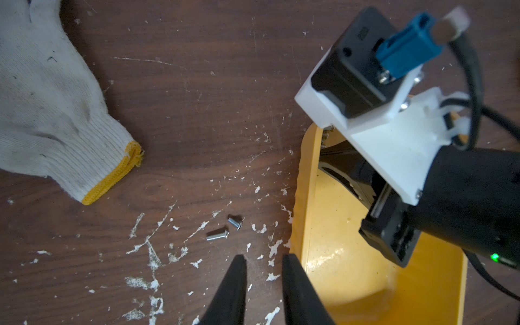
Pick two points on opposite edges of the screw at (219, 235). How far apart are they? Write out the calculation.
Real span ≈ 2.5 cm
Opposite edges: (206, 240), (229, 232)
Span in pixels = √((229 - 206)² + (240 - 232)²) = 24 px
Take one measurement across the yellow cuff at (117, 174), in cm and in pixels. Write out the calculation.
Real span ≈ 6.5 cm
Opposite edges: (97, 199), (140, 147)
Span in pixels = √((140 - 97)² + (199 - 147)²) = 67 px
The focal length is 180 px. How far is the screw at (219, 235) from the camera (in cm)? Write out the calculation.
Distance from the camera = focal length · real span / span in pixels = 180 · 2.5 / 24 = 18.8 cm
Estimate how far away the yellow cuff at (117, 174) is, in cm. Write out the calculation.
Distance from the camera = focal length · real span / span in pixels = 180 · 6.5 / 67 = 17.5 cm
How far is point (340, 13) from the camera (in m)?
0.226
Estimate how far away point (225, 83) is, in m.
0.201
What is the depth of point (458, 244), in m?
0.091
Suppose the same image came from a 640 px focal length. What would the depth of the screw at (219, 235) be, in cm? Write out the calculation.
Distance from the camera = focal length · real span / span in pixels = 640 · 2.5 / 24 = 66.7 cm
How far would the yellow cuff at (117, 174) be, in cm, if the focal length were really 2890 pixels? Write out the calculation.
Distance from the camera = focal length · real span / span in pixels = 2890 · 6.5 / 67 = 280.4 cm
